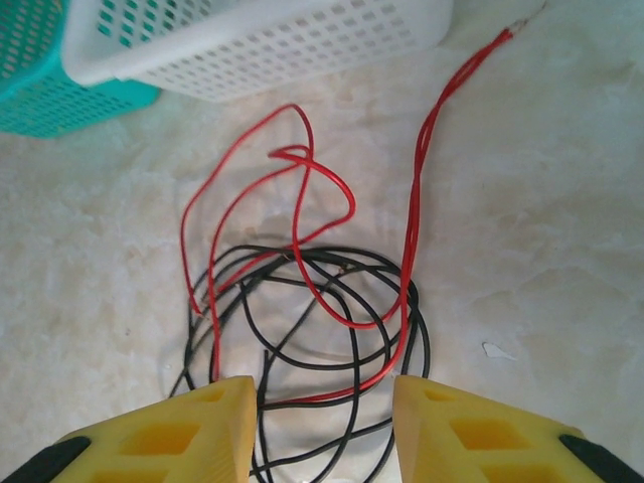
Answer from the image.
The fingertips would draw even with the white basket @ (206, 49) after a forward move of 14.9 centimeters.
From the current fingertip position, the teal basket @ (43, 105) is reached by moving 24.5 centimeters to the left, 3.4 centimeters up and 29.7 centimeters forward.
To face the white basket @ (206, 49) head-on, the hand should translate 5.7 centimeters to the left and 7.5 centimeters up.
